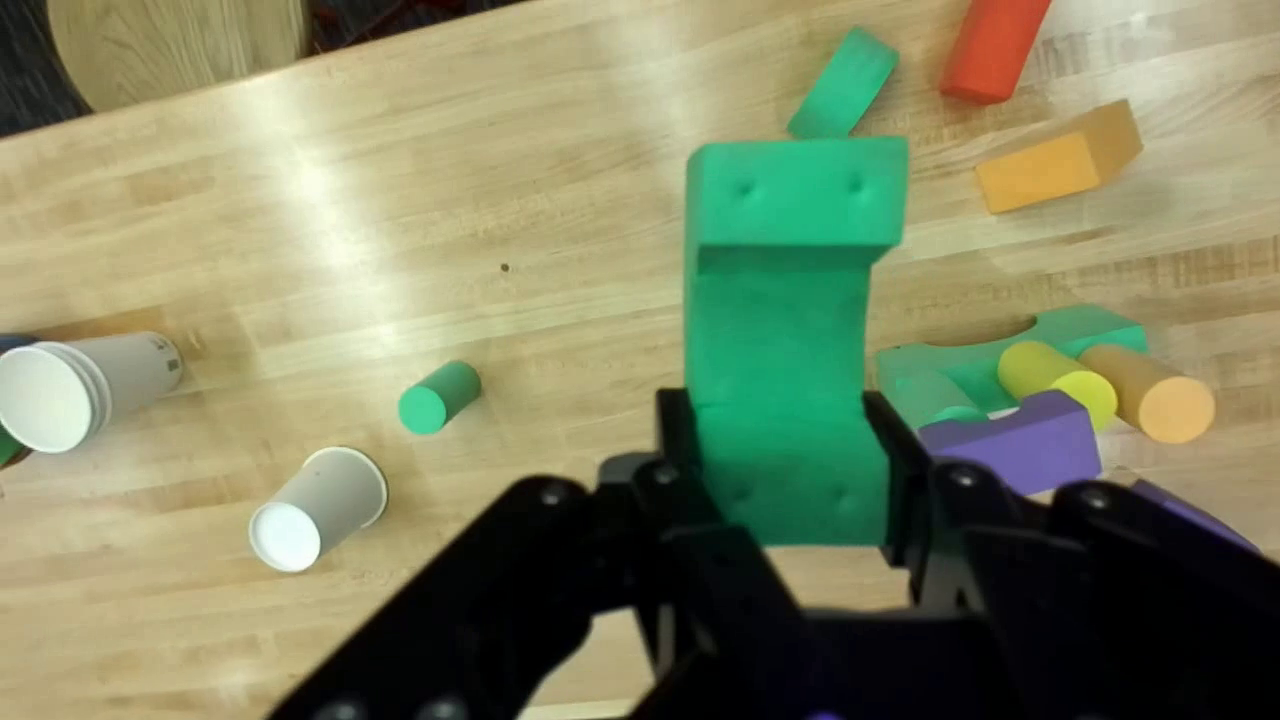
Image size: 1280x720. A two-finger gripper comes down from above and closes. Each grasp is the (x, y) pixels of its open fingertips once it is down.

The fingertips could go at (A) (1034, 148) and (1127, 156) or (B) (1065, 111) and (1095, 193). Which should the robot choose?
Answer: B

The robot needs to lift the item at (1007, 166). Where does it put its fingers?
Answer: [[1053, 115], [1084, 198]]

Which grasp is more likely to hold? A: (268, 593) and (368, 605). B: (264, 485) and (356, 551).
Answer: B

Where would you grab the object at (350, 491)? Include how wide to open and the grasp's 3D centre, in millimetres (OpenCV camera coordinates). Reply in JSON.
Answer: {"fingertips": [[277, 478], [346, 553]], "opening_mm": 80, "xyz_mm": [-259, 123, 578]}

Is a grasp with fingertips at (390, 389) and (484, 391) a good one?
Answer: Yes

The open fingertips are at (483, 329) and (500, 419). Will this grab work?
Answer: No

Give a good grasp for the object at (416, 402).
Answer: [[414, 369], [462, 428]]

